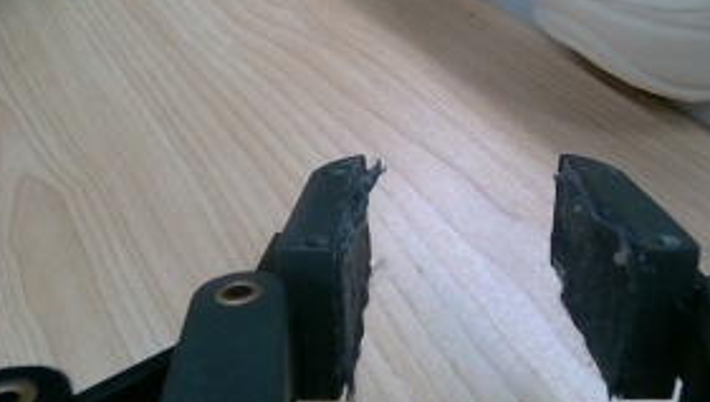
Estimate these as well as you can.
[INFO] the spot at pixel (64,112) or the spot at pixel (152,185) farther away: The spot at pixel (64,112).
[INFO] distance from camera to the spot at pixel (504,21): 217 millimetres.
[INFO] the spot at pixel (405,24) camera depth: 231 millimetres.
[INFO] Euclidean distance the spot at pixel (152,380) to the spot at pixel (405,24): 192 millimetres.
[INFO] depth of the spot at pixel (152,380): 72 millimetres.
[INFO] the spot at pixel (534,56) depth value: 203 millimetres.
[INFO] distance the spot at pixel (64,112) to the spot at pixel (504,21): 193 millimetres.
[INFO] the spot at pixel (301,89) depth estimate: 223 millimetres.
